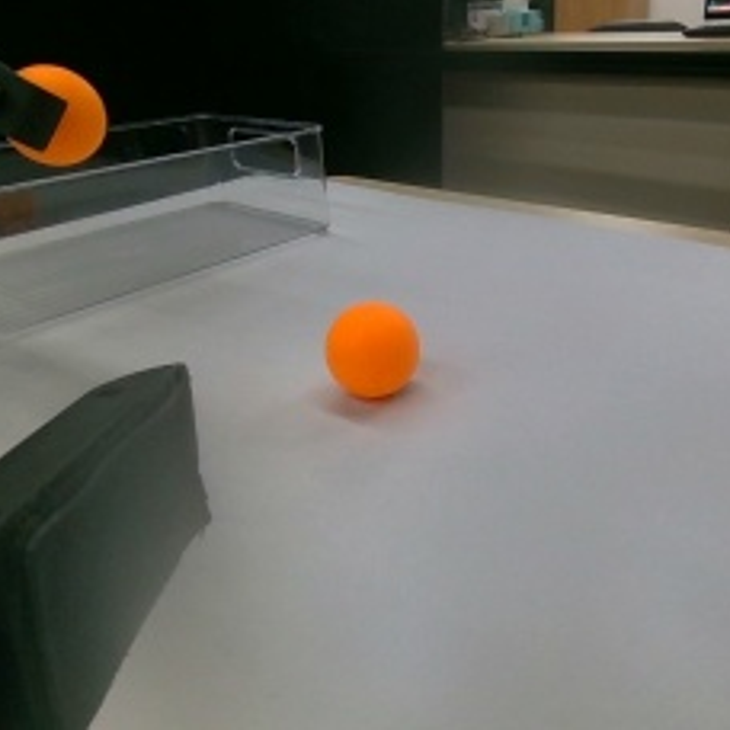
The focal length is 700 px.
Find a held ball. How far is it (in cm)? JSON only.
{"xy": [62, 113], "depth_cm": 26.7}
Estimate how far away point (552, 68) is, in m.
1.712
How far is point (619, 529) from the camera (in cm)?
21.8
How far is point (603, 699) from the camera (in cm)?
16.6
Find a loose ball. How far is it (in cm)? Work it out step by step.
Pixel: (373, 350)
Opposite edges: (324, 352), (421, 352)
Size in the image = 421 - 324 = 97 px
Actual size ≈ 3.9 cm
Depth = focal length · actual size / size in the image = 700 · 3.9 / 97 = 28.1 cm
